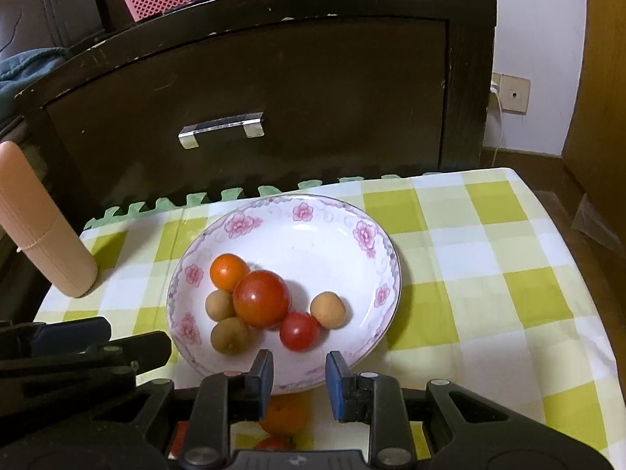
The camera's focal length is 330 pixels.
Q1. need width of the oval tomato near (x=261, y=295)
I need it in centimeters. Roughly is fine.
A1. 4 cm

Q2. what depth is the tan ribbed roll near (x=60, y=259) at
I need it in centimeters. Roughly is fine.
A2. 27 cm

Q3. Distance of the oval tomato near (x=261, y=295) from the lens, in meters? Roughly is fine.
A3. 0.23 m

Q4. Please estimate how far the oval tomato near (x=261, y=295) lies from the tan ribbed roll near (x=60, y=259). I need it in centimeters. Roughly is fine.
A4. 22 cm

